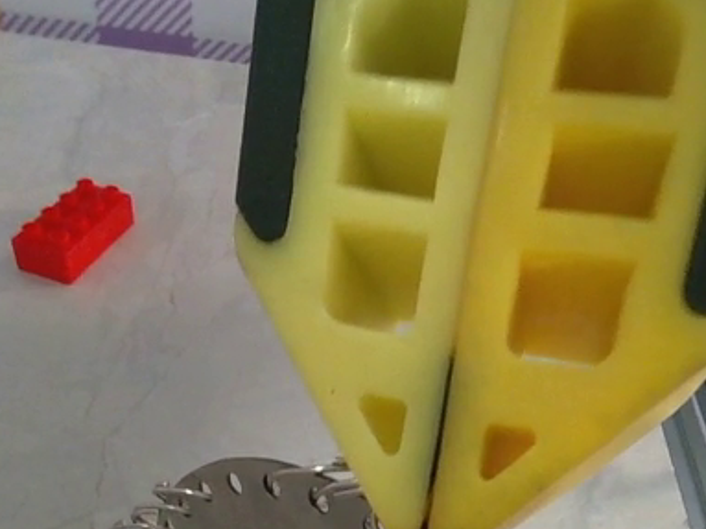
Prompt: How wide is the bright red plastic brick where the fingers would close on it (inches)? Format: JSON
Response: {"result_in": 1.4}

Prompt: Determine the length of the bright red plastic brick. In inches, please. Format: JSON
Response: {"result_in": 2.5}

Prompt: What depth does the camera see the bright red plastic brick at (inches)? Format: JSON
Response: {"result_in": 14.5}

